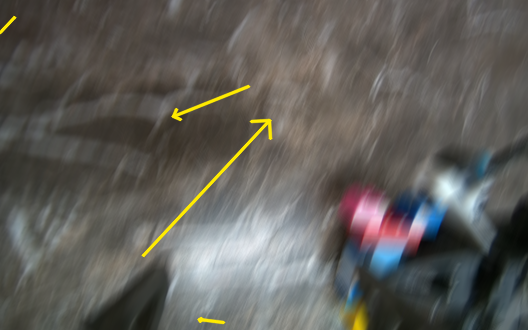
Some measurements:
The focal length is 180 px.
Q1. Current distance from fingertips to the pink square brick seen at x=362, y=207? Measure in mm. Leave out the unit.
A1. 133

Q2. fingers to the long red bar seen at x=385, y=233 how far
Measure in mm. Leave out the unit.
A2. 161

